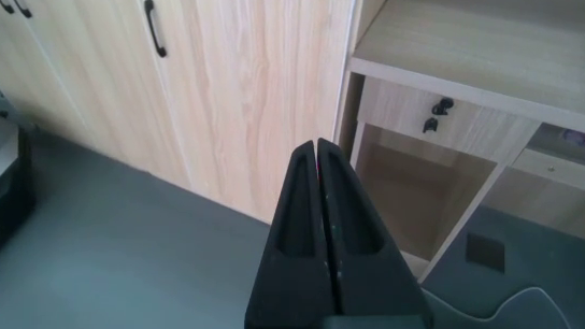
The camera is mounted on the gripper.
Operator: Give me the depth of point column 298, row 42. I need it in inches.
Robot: 22.9 inches
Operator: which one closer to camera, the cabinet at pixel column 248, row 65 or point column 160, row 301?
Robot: the cabinet at pixel column 248, row 65
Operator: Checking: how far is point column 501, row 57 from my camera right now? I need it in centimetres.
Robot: 57.8 centimetres
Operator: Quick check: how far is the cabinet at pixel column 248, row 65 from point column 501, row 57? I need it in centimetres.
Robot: 42.0 centimetres
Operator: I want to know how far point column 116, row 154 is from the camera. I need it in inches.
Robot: 42.9 inches
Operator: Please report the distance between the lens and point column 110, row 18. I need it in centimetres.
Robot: 70.5 centimetres
